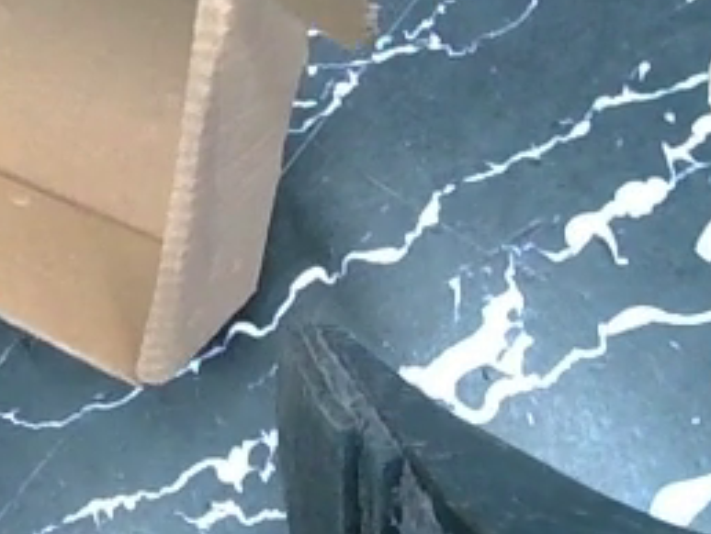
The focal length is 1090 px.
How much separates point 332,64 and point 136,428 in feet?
0.377

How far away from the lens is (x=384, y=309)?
290mm

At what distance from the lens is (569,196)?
11.55 inches

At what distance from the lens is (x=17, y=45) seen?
26.3 cm

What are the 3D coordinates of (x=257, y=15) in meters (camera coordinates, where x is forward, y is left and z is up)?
(0.194, 0.018, 0.045)

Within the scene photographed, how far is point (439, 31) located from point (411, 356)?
91 millimetres

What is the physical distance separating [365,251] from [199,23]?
0.390ft

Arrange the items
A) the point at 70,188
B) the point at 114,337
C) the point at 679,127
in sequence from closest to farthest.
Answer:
the point at 114,337, the point at 70,188, the point at 679,127

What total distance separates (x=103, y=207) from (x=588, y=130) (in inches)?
5.05

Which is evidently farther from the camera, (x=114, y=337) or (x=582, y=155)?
(x=582, y=155)

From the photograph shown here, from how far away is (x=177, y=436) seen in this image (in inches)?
11.29

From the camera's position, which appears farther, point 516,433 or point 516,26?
point 516,26

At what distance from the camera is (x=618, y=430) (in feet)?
0.914

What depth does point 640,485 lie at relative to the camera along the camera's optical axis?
10.82 inches

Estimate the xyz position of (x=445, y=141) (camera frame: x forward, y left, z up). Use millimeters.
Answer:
(300, -23, 34)

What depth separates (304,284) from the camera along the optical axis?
0.964 feet

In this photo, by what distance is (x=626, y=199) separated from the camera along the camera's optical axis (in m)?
0.292

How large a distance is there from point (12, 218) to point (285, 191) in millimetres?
76

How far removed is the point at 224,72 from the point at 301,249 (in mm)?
108

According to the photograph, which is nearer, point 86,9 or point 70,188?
point 86,9

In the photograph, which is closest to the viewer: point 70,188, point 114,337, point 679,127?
point 114,337

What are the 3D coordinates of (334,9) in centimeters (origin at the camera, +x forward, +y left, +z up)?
(13.9, 0.3, 3.3)

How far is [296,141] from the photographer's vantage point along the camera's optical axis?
0.304 metres
